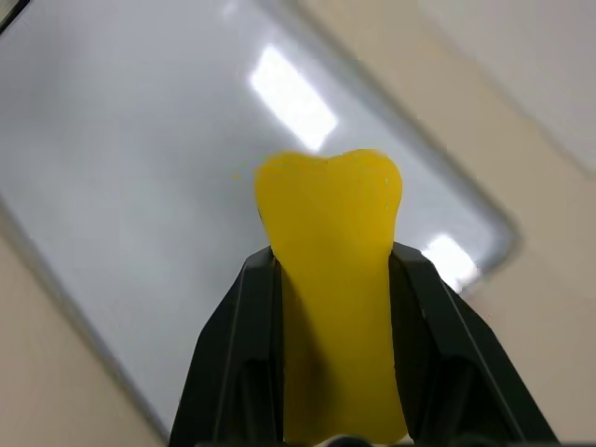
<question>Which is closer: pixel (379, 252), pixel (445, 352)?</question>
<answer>pixel (445, 352)</answer>
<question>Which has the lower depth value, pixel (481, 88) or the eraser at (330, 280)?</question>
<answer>the eraser at (330, 280)</answer>
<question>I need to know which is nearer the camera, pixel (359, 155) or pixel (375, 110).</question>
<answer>pixel (359, 155)</answer>
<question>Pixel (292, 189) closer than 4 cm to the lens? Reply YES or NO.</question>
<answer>NO</answer>
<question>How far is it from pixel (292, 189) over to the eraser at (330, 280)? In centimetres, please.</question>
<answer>2.3 cm</answer>
